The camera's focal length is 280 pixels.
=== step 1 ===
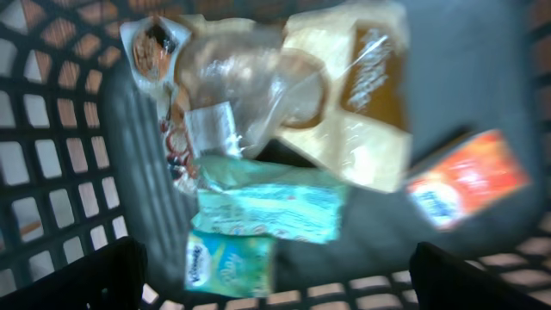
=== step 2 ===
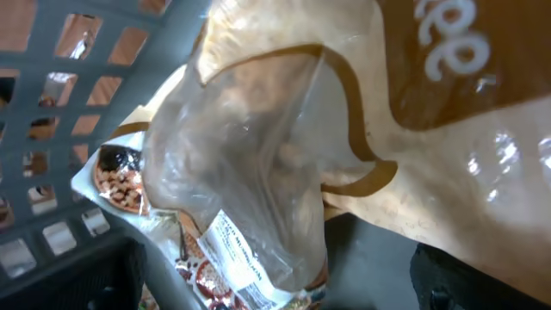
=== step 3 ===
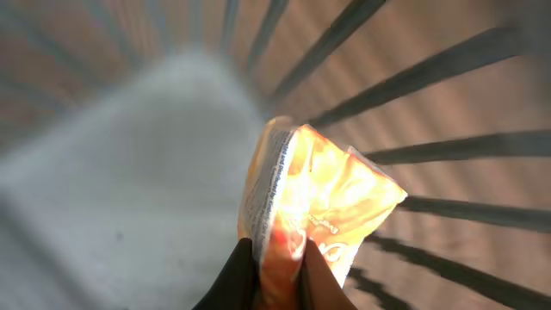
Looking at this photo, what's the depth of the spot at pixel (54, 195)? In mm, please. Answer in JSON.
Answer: {"result_mm": 241}
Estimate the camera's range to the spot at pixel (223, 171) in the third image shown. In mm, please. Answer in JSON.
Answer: {"result_mm": 270}
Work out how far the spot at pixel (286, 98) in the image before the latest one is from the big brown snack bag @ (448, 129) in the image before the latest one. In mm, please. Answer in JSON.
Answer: {"result_mm": 61}
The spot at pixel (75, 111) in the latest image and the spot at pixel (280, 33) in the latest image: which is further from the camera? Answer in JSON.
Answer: {"result": "spot at pixel (280, 33) in the latest image"}
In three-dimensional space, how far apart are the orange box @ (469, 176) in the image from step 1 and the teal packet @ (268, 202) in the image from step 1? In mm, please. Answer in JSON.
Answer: {"result_mm": 164}
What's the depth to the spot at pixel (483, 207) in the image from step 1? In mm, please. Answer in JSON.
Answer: {"result_mm": 225}
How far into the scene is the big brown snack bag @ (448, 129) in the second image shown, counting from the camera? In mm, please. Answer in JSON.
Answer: {"result_mm": 102}
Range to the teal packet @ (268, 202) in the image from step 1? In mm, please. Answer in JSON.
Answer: {"result_mm": 226}
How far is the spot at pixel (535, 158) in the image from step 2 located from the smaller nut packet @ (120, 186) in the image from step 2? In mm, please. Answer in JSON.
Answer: {"result_mm": 182}
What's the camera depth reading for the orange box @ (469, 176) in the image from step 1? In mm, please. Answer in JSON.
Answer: {"result_mm": 223}
